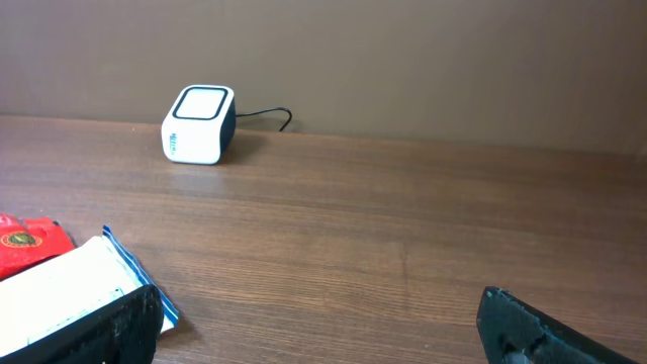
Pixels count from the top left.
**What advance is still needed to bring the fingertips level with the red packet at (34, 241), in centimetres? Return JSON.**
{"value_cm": 18.0}

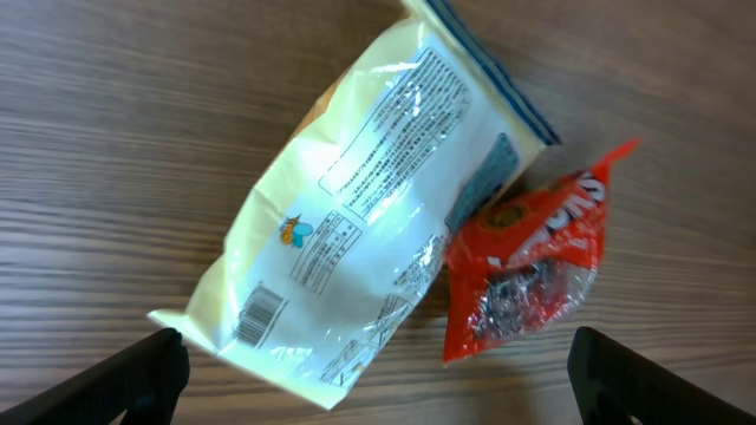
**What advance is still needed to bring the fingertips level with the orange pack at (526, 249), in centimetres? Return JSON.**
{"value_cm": 10.7}

